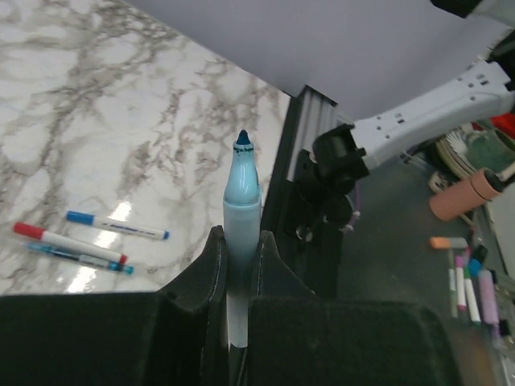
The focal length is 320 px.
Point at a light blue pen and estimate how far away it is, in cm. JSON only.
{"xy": [242, 196], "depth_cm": 11.2}
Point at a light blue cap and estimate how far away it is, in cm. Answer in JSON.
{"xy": [79, 217], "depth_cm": 37.9}
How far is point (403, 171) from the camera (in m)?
0.77
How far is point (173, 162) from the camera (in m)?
0.49
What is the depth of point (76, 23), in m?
0.54
